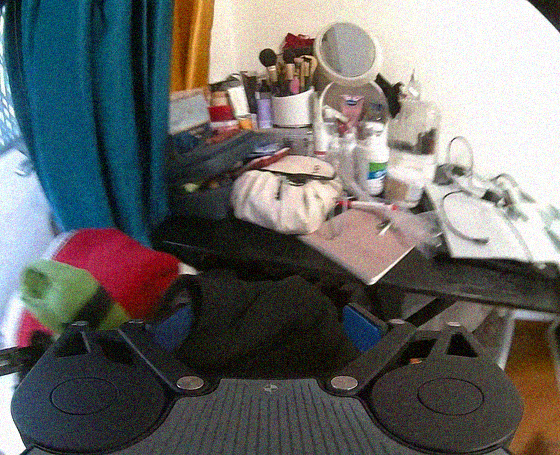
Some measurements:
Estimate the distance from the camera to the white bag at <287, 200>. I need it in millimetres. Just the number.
495
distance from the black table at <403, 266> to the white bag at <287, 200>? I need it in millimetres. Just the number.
252
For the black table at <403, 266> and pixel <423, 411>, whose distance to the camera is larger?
black table at <403, 266>
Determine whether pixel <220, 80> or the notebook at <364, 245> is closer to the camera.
notebook at <364, 245>
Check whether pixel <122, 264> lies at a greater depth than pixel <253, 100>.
No
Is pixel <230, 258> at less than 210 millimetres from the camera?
No
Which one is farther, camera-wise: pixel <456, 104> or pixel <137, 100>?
pixel <456, 104>
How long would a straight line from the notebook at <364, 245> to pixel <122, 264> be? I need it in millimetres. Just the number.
411
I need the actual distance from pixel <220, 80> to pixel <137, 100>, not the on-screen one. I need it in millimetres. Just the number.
425
